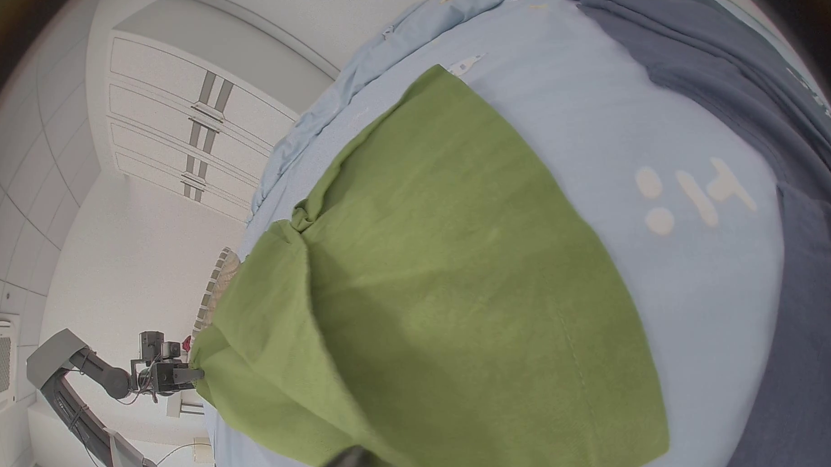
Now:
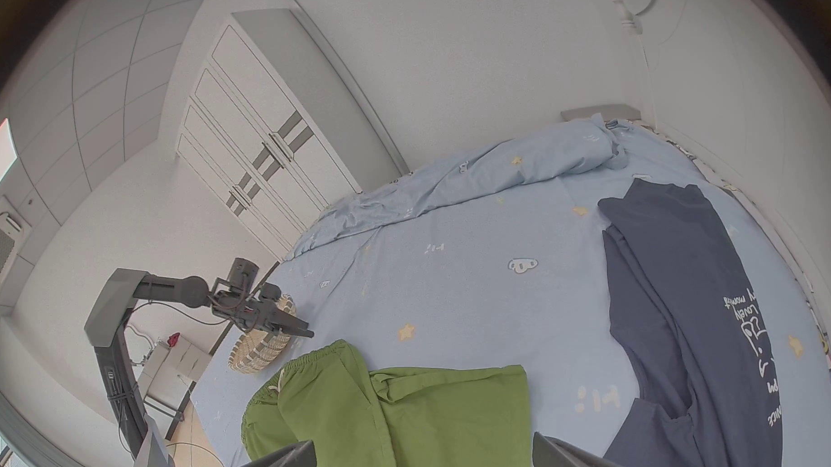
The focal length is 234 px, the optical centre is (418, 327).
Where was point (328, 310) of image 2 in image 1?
hidden
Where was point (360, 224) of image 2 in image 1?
[297, 147]
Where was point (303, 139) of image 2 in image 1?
[226, 94]
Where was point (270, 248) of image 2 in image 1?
[237, 217]
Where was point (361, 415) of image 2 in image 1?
[256, 356]
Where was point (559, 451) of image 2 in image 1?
on the gripper
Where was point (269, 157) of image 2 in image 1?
[202, 128]
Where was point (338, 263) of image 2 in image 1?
[278, 194]
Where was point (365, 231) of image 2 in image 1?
[303, 150]
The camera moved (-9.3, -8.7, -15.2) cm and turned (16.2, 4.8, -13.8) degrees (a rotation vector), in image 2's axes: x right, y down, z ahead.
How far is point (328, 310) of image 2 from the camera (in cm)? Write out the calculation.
In image 1: hidden, so can't triangulate
Depth by eye ≈ 60.7 cm
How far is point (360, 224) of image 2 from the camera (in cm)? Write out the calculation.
In image 1: (297, 147)
Lens distortion: too large to triangulate
Depth by eye ≈ 88.9 cm
